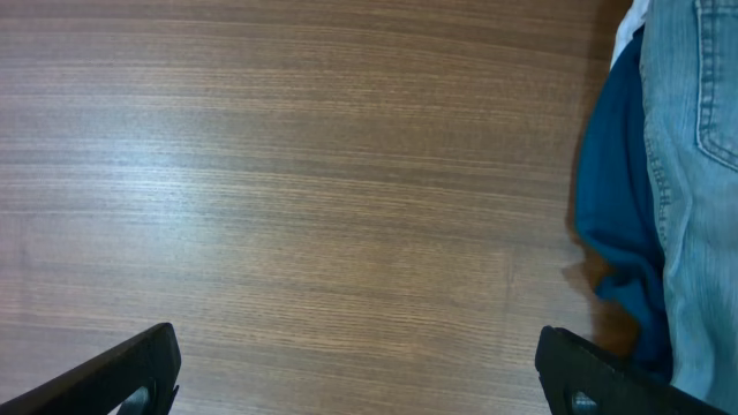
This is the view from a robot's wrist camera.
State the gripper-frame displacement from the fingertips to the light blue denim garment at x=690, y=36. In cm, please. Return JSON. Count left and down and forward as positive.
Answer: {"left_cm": -23.1, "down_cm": -7.2, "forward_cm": 22.2}
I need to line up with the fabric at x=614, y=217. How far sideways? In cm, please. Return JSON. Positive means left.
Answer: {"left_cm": -19.6}
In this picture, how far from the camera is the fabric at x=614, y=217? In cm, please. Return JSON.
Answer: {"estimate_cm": 29.4}
